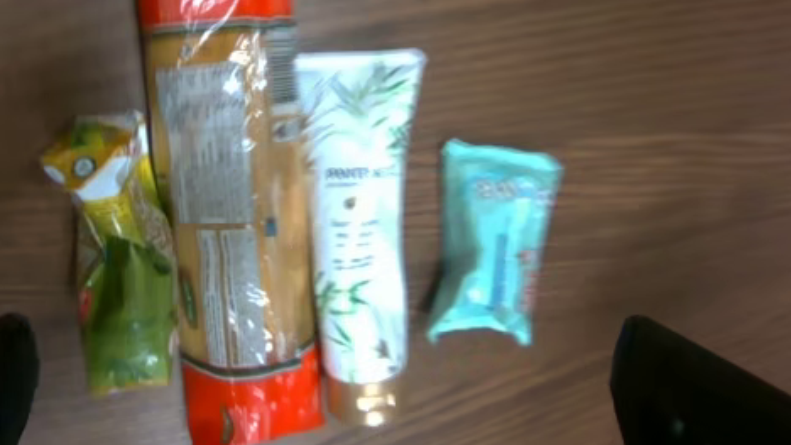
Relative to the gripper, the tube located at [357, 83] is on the right.
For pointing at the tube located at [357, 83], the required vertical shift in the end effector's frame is down.
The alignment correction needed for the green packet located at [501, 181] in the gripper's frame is 0.117 m to the right and 0.099 m down.
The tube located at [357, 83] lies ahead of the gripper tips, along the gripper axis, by 0.224 m.
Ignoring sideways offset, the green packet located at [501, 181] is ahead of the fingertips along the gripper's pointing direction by 0.233 m.
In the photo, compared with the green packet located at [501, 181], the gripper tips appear lower.
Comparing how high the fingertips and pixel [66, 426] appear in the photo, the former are higher.
